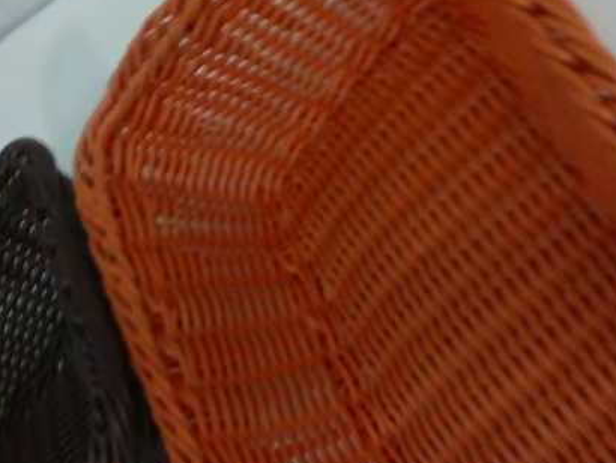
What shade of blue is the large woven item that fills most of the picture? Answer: The large woven item is not blue; it is orange.
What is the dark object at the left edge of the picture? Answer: It is a dark woven basket, only partly in view.
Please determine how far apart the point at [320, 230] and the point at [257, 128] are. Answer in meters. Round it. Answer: 0.06 m
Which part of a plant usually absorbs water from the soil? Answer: The roots usually absorb water from the soil.
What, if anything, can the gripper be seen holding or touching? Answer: No gripper is visible in the photo, and nothing can be seen being held or touched by one.
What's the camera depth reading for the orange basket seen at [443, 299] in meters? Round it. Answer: 0.37 m
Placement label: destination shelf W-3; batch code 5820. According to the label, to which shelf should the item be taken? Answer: Shelf W-3
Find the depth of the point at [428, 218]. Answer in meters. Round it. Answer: 0.39 m
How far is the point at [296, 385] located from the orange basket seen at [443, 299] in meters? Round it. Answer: 0.07 m
